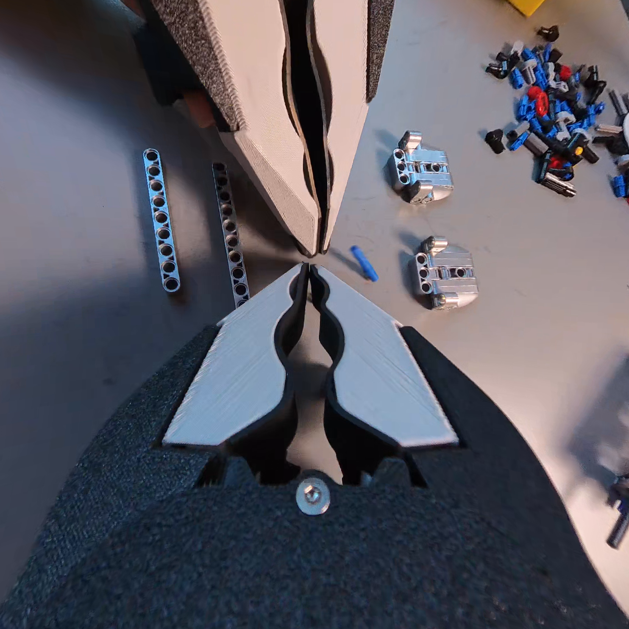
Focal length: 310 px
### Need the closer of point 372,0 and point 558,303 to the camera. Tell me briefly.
It looks like point 372,0 is nearer.

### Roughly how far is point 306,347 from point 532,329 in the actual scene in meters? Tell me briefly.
Somewhere around 0.141 m.

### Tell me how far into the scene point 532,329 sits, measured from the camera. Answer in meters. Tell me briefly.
Close to 0.187 m.

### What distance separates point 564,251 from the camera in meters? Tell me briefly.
Somewhere near 0.205 m.

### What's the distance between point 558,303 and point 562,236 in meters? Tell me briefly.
It's about 0.049 m.

